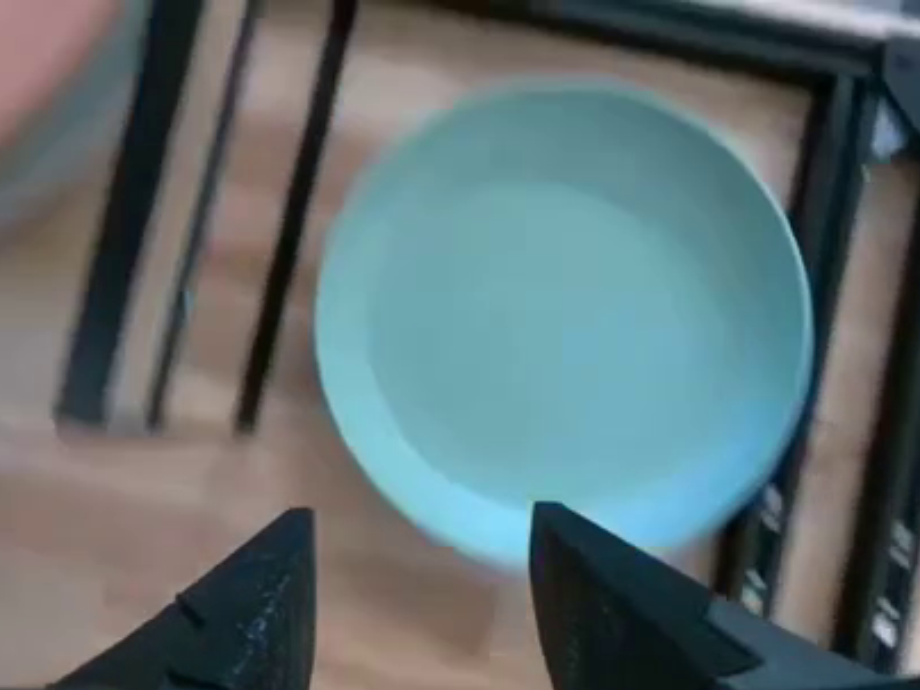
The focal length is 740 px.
To back off from the black shelf frame bar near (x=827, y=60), should the gripper head right or left in the camera's view?
Answer:
left
Suppose someone pokes the black shelf frame bar so it slides right in the picture; does it go away from the centre or toward the centre of the frame?
Answer:
away from the centre
